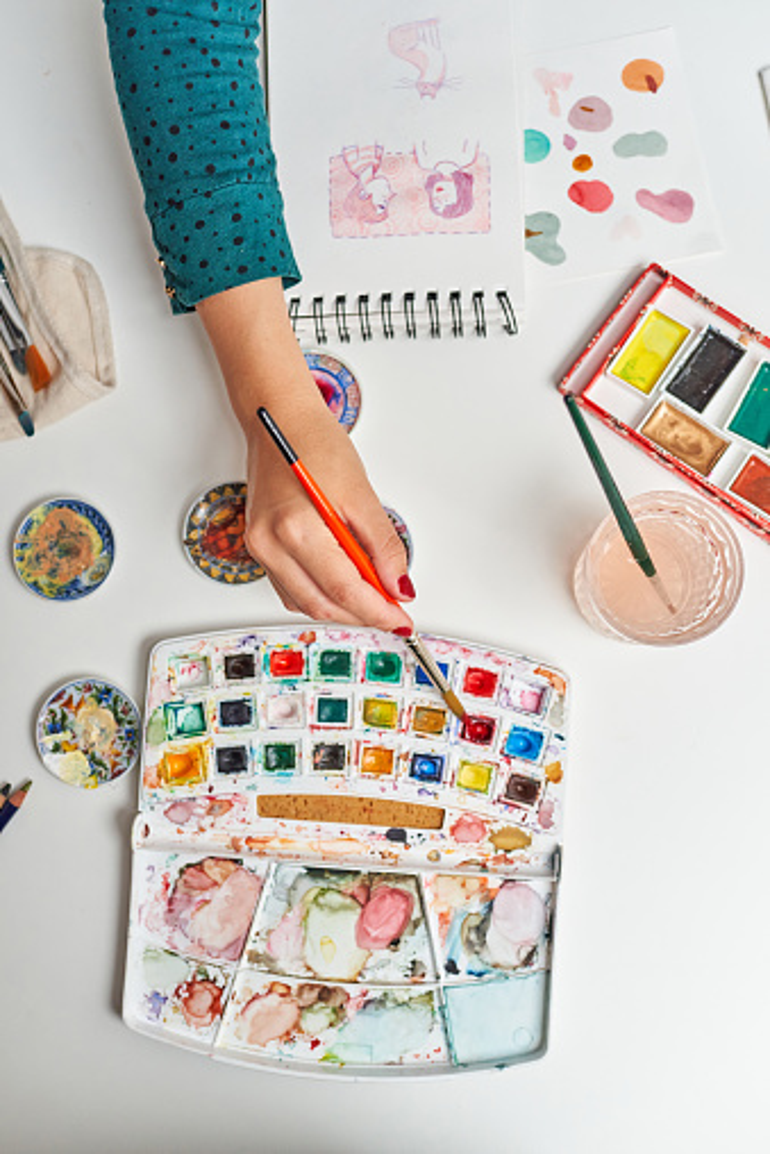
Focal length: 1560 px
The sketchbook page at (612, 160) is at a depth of 31.8 inches.
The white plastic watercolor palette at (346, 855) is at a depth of 30.8 inches.
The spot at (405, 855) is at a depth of 30.7 inches.
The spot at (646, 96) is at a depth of 32.0 inches.
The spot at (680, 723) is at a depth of 30.8 inches.
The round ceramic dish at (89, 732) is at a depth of 31.3 inches.
